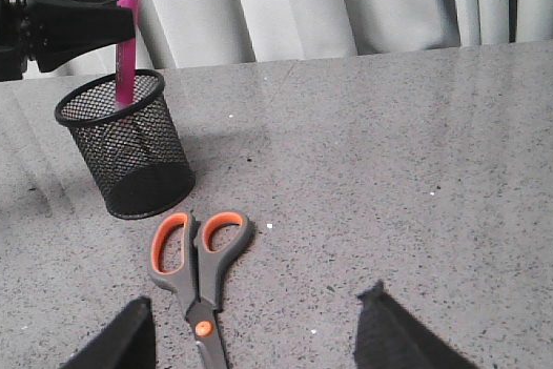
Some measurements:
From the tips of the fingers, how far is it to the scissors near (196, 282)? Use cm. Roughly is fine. approximately 23 cm
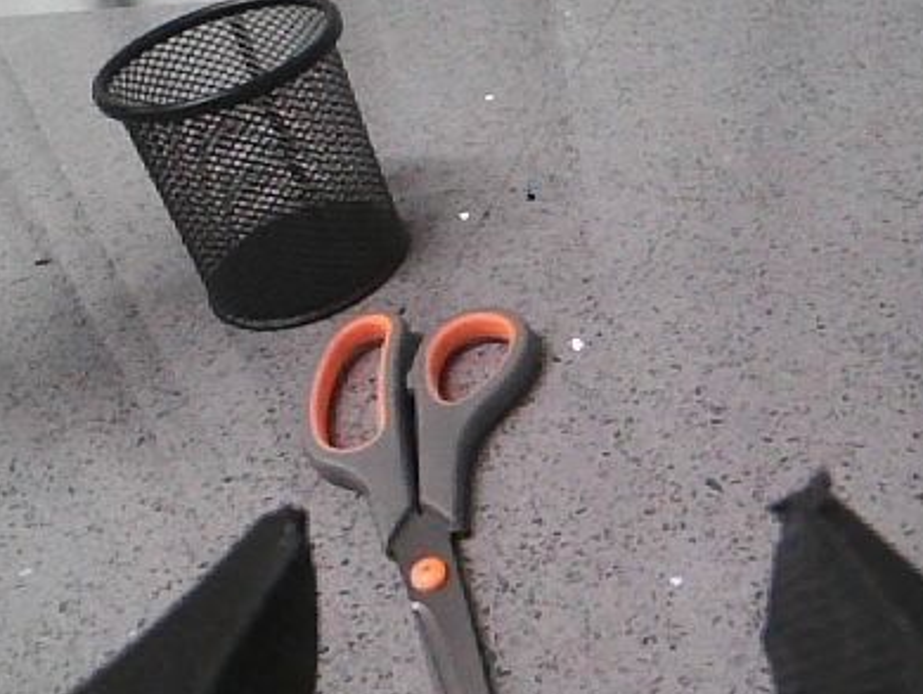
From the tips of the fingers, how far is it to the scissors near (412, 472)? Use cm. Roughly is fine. approximately 23 cm
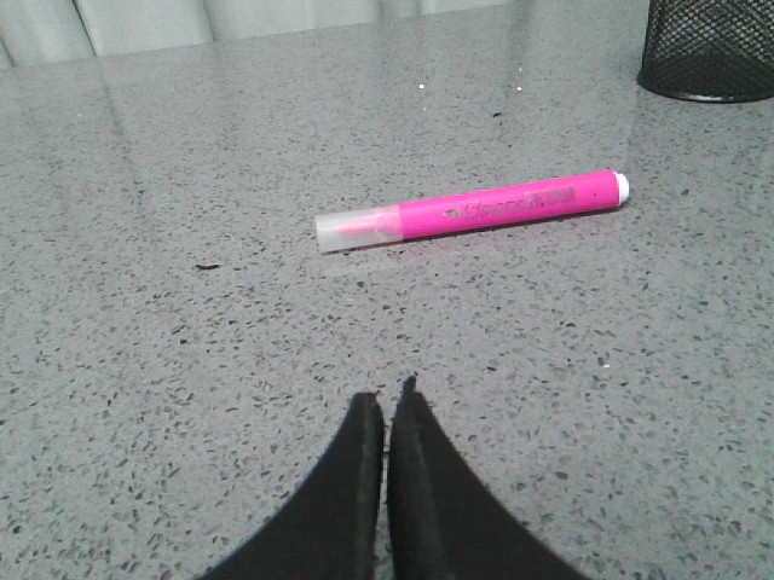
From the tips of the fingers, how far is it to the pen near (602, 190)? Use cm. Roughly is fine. approximately 17 cm
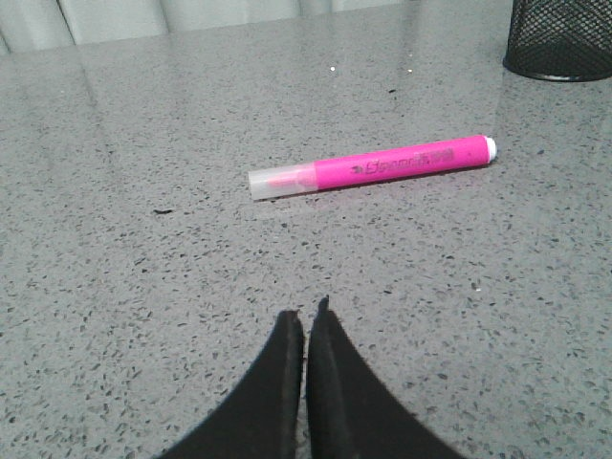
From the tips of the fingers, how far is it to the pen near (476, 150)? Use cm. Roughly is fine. approximately 17 cm
